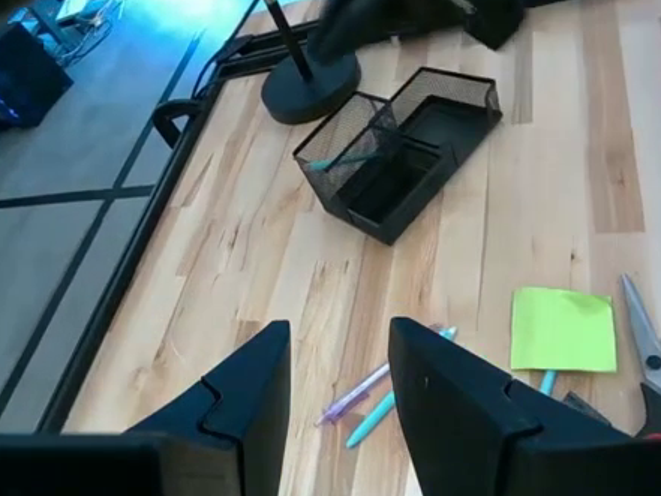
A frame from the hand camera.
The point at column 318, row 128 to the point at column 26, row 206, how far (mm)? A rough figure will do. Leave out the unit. 2622
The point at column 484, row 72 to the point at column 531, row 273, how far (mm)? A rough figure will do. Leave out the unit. 301
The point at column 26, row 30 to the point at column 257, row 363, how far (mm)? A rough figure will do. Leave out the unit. 3910
